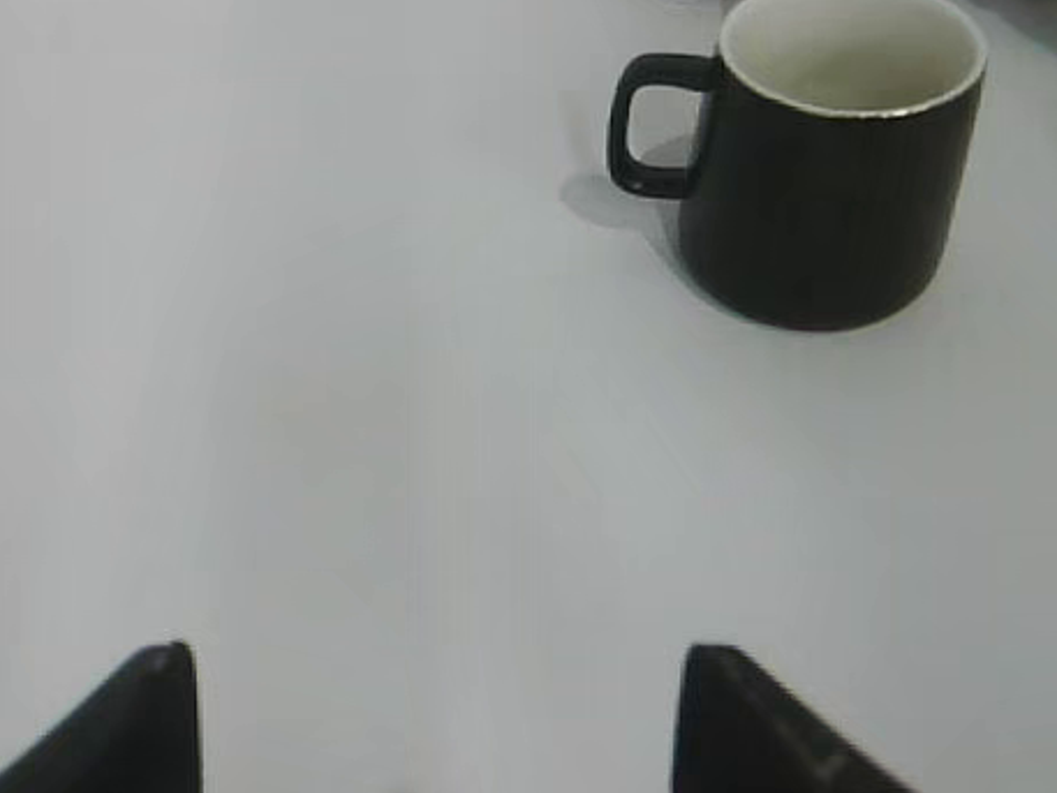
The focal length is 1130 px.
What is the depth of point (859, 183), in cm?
34.6
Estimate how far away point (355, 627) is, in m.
0.33
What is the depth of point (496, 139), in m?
0.48
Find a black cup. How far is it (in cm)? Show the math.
Location: (817, 188)
Opposite edges: (613, 102), (958, 182)
Size in pixels = sqrt((958 - 613)^2 + (182 - 102)^2) = 354 px
Real size ≈ 11.2 cm
Depth = focal length * real size / size in pixels = 1130 * 11.2 / 354 = 35.8 cm
